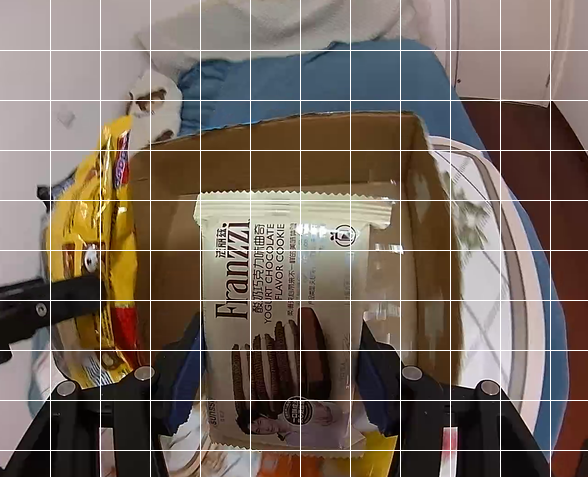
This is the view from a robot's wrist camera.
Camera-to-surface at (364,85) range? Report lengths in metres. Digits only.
0.936

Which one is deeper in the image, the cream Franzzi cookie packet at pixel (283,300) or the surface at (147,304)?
surface at (147,304)

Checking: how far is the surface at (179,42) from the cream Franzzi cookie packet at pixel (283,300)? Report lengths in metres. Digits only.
1.637

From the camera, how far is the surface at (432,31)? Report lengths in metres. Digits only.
1.022

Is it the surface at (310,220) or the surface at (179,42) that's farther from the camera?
surface at (179,42)

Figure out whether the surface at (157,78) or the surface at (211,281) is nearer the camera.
surface at (211,281)

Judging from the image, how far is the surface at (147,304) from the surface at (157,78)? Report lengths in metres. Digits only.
1.323

